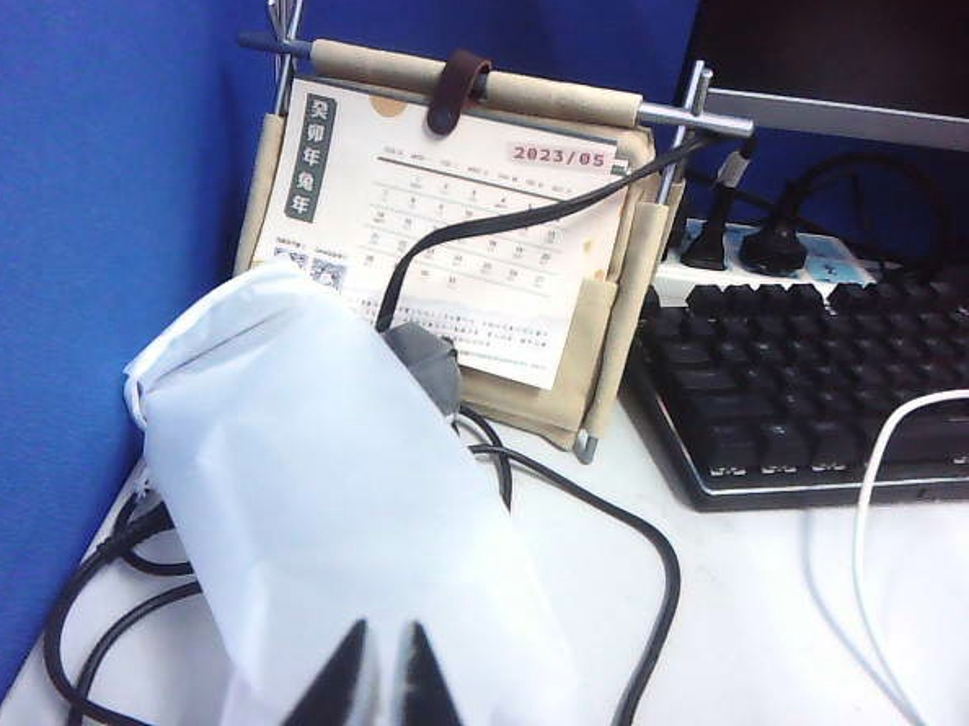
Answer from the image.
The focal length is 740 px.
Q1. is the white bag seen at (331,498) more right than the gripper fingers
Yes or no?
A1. no

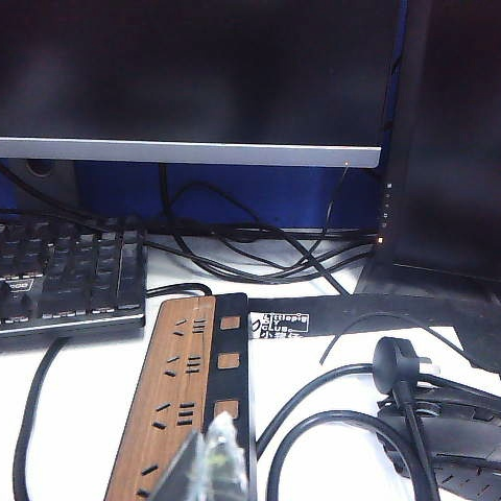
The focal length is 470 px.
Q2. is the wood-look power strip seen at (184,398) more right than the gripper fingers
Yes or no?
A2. no

